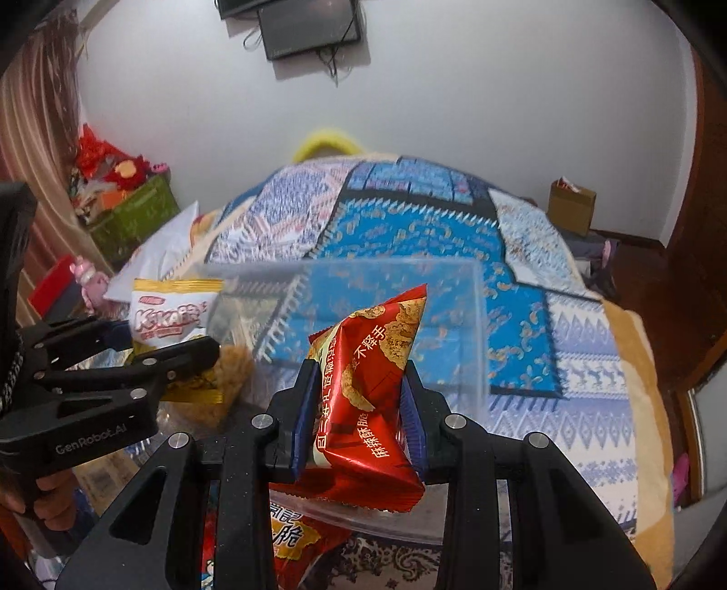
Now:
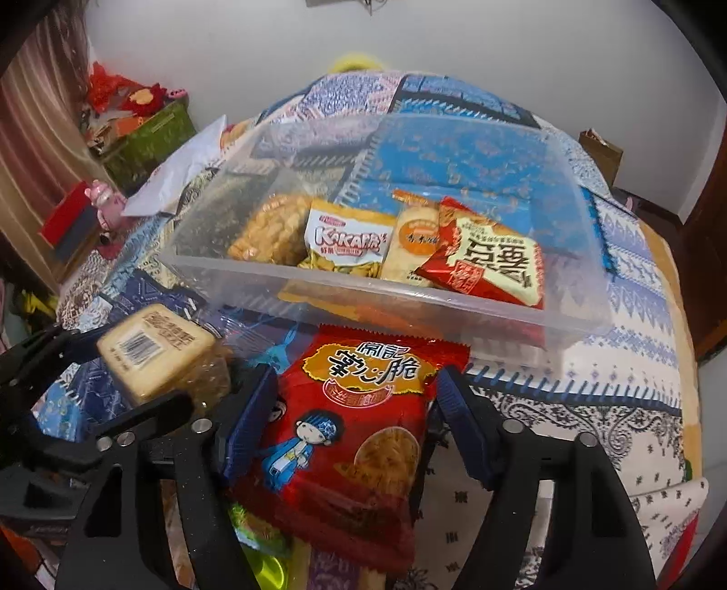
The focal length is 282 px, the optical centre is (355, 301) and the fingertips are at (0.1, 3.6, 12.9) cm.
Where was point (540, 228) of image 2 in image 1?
[469, 362]
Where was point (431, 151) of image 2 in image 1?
[362, 275]
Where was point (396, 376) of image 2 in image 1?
[282, 541]
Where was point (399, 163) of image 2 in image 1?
[327, 293]
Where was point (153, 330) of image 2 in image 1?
[113, 468]
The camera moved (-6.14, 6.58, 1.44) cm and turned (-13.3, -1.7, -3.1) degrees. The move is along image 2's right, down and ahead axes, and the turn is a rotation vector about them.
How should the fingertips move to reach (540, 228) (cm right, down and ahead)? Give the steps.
In image 1: (469, 362)
Lens distortion: too large to triangulate
Depth by eye ≈ 18.4 cm
Right of the camera ≈ 14.9 cm
Down from the camera ≈ -5.8 cm
Offset = (right, down, depth) - fingertips = (14.9, -5.8, 18.4) - (0.1, 3.6, 12.9) = (14.8, -9.4, 5.5) cm
Between the fingers? no
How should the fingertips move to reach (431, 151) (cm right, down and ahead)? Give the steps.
In image 1: (362, 275)
Lens distortion: too large to triangulate
Depth by eye ≈ 25.0 cm
Right of the camera ≈ 7.8 cm
Down from the camera ≈ -15.2 cm
Offset = (right, down, depth) - fingertips = (7.8, -15.2, 25.0) - (0.1, 3.6, 12.9) = (7.7, -18.8, 12.1) cm
Between the fingers? no
